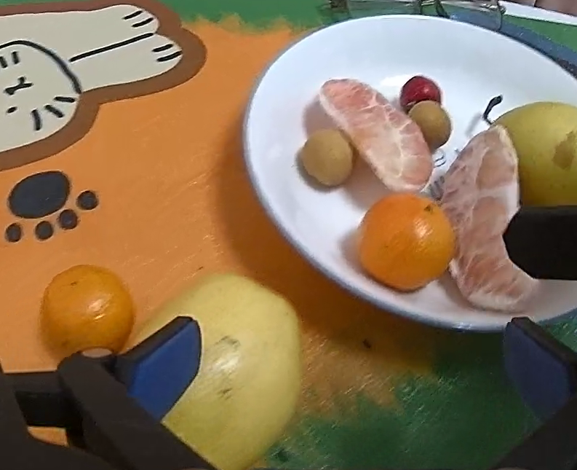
### What distance is point (271, 119) from the camera at in m?
Around 0.261m

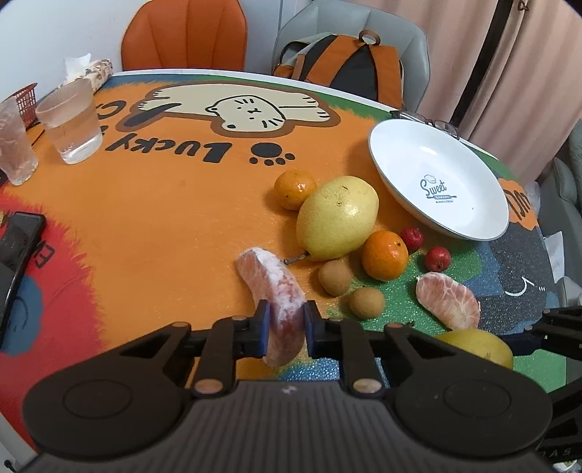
### What distance is point (263, 273) from the camera at in m?
Around 0.177m

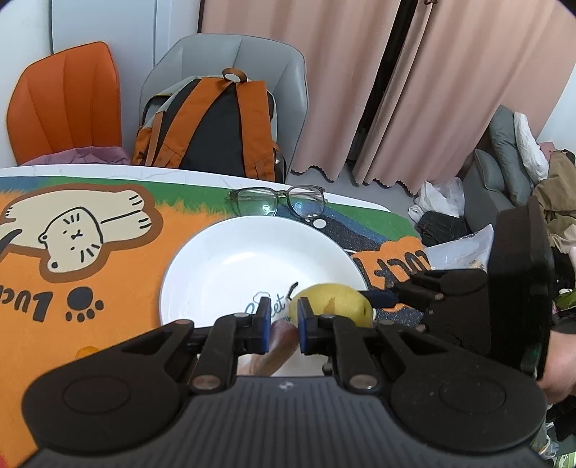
### What distance is point (228, 363) from the camera at in m?
Around 0.067m

